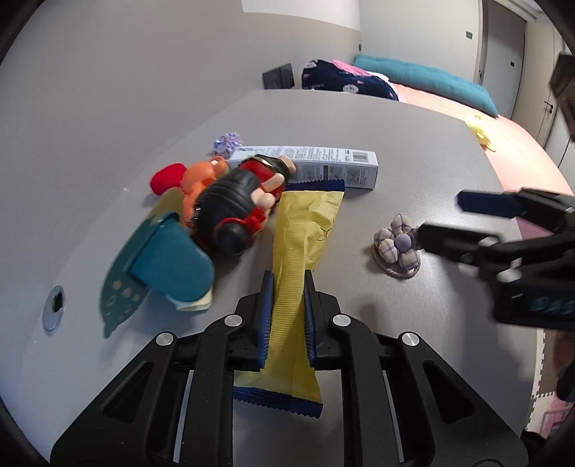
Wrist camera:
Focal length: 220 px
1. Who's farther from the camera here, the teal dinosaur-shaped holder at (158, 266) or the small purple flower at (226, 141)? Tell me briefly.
It's the small purple flower.
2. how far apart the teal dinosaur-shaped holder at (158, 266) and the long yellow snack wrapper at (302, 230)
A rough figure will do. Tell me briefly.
It comes to 9 centimeters.
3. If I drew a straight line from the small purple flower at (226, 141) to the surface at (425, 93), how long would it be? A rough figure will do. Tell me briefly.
Estimated: 186 centimeters.
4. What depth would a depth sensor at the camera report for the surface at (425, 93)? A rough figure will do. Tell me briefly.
Maybe 129 centimeters.
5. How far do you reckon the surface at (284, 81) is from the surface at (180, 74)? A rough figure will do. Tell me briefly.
Close to 39 centimeters.
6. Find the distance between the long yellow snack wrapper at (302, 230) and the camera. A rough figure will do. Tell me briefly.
Maybe 13 centimeters.
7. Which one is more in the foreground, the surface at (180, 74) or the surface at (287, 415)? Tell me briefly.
The surface at (287, 415) is nearer.
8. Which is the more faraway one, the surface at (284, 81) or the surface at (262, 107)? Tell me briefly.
Probably the surface at (284, 81).
